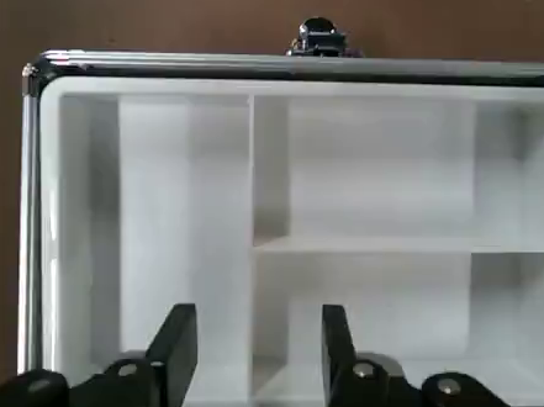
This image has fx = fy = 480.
how far is the white plastic compartment tray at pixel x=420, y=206 off the gripper line vertically in the hand cam
Answer:
Go 2.5 centimeters up.
Determine the axial distance between the fingertips and the white plastic compartment tray.
Answer:
The white plastic compartment tray is 8.1 centimeters ahead.
I need to line up with the white plastic compartment tray. How far sideways?
Answer:
It's 7.2 centimeters right.
